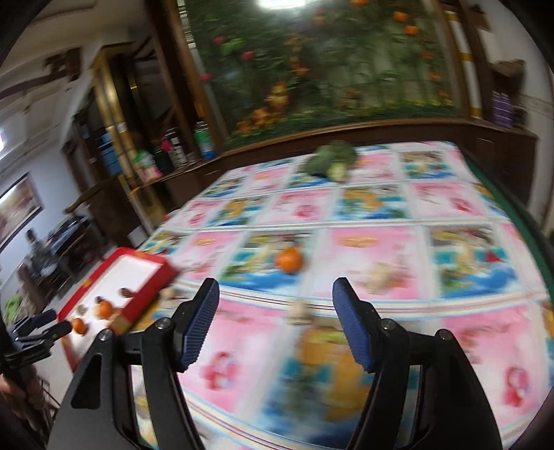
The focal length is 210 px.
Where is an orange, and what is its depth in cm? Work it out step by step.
Location: (289, 260)
Edges: (281, 251), (300, 269)
Size in the image = √((300 − 281)² + (269 − 251)²) = 26 px
True size ≈ 3.1 cm
Distance from the camera = focal length × true size / size in the image = 210 × 3.1 / 26 = 25.0 cm
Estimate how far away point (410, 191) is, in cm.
33.7
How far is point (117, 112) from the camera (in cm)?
151.7
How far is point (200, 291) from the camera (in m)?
0.10
